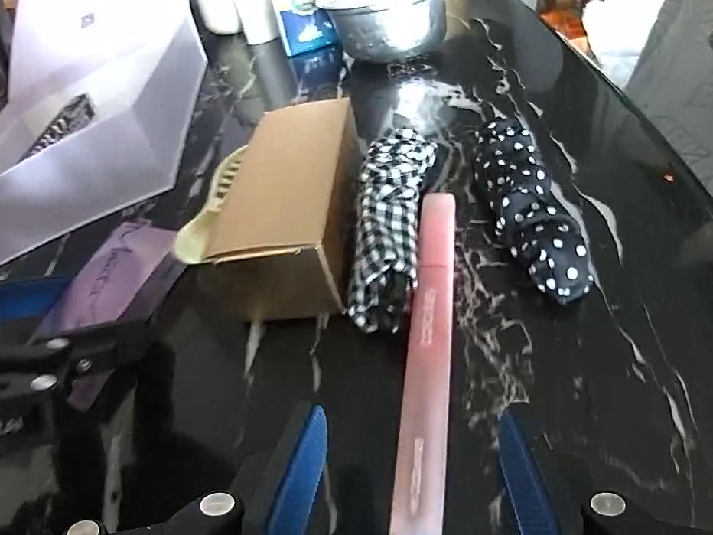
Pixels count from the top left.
Prompt: From this photo, how wide is the polka-dot scrunchie located at <543, 237> in cm? Tell me briefly.
Response: 2.6 centimeters wide.

Prompt: Where along the depth axis is the polka-dot scrunchie located at <543, 237>, counting from the camera in cm? Tell me briefly.
Response: 15.9 centimeters, roughly.

